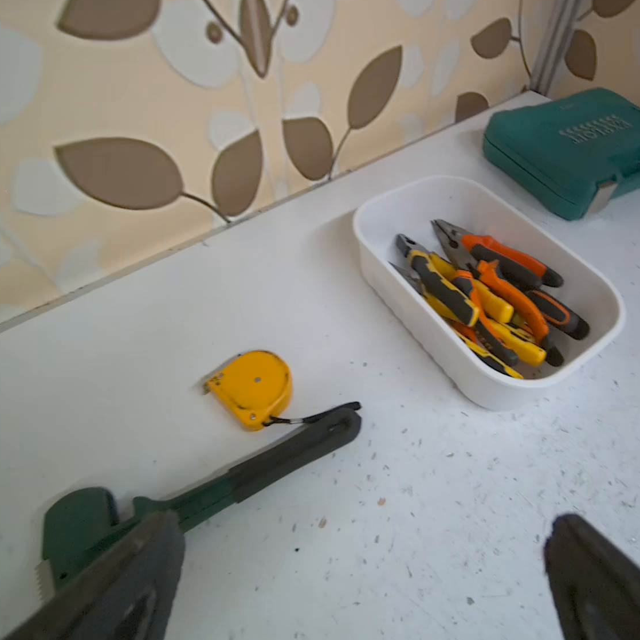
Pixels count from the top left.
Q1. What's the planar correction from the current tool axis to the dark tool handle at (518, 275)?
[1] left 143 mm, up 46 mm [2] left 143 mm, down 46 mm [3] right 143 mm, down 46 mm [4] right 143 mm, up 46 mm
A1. 3

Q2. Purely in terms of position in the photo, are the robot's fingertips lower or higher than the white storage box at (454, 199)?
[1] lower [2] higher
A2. 1

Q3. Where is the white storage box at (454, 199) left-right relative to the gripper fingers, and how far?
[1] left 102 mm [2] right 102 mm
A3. 2

